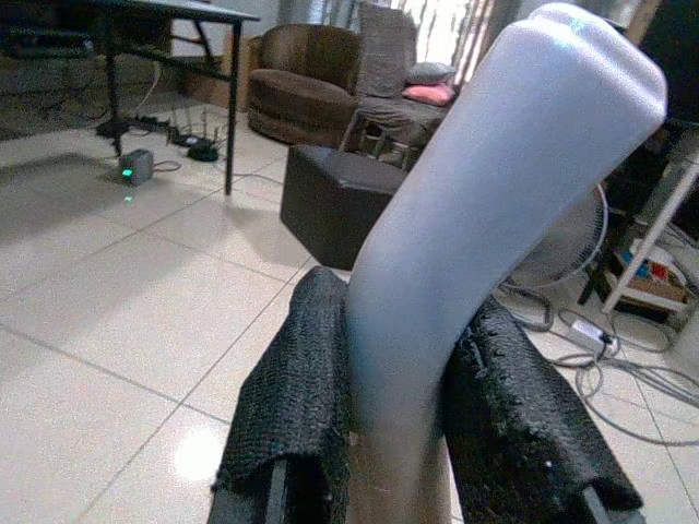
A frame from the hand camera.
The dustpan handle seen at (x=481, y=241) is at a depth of 6.7 cm.
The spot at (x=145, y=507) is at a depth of 69.9 cm.
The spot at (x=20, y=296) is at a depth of 101.8 cm.
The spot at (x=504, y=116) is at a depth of 6.4 cm.
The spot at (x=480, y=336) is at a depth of 7.0 cm.
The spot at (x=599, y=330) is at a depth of 132.5 cm.
